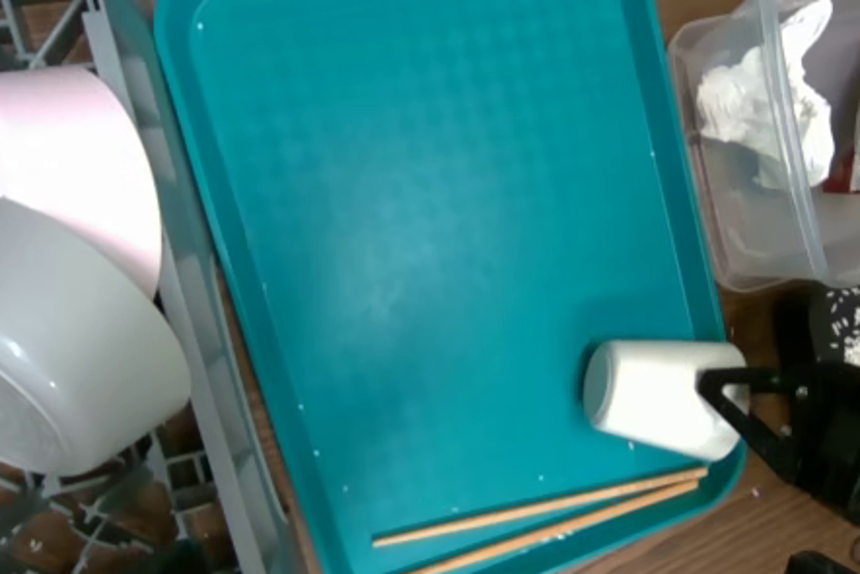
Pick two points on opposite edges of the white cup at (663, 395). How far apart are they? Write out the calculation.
Actual size: about 6.3 cm
Endpoints: (662, 447), (665, 344)
Apparent size = sqrt((665 - 662)^2 + (447 - 344)^2) = 103 px
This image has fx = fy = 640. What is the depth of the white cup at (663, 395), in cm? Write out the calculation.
Depth = focal length * actual size / apparent size = 640 * 6.3 / 103 = 39.1 cm
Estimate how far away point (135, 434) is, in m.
0.26
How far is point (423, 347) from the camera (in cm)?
40.1
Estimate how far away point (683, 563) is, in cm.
46.8
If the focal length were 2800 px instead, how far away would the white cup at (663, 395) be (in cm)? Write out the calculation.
Depth = focal length * actual size / apparent size = 2800 * 6.3 / 103 = 171.3 cm
